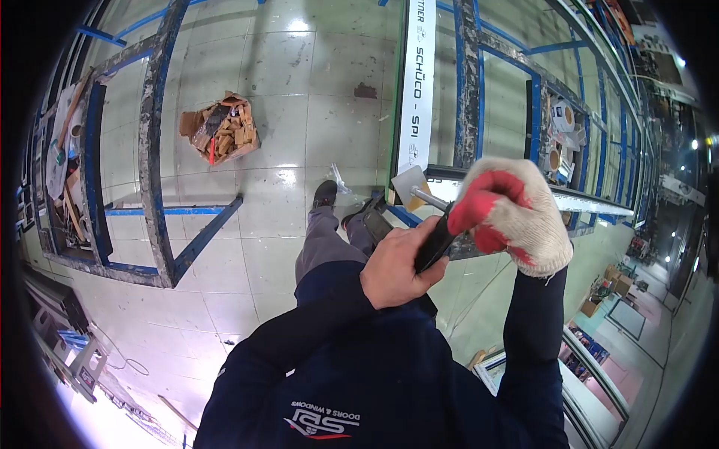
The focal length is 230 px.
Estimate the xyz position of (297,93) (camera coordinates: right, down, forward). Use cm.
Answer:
(-38.9, -69.7, 104.3)

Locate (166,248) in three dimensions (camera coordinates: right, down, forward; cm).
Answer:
(-50.2, 5.8, 39.6)

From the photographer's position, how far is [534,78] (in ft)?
1.677

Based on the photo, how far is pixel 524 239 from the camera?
14.1 cm

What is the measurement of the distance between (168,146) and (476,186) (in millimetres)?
1521

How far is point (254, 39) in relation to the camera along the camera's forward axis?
2.796ft

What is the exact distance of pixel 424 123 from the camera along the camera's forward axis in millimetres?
407

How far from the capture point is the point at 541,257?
0.496 feet

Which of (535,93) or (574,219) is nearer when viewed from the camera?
(535,93)

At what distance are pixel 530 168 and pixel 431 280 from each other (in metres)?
0.177

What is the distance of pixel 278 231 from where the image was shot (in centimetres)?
126.2

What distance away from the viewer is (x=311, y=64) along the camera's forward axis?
100.3 centimetres

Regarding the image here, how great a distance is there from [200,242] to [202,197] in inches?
24.36

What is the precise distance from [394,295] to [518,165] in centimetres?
20.8

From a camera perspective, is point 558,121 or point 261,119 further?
point 261,119

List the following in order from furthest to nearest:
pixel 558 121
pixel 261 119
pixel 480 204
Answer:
pixel 261 119, pixel 558 121, pixel 480 204

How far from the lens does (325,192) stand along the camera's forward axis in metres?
1.244

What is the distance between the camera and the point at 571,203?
25.13 inches

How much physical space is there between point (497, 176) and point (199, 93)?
4.771 ft

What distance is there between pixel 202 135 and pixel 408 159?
0.950 metres

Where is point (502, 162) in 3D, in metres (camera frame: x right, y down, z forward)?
(0.099, -0.047, 0.149)

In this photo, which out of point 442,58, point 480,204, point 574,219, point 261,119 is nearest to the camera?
point 480,204

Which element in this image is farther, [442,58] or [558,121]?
[442,58]
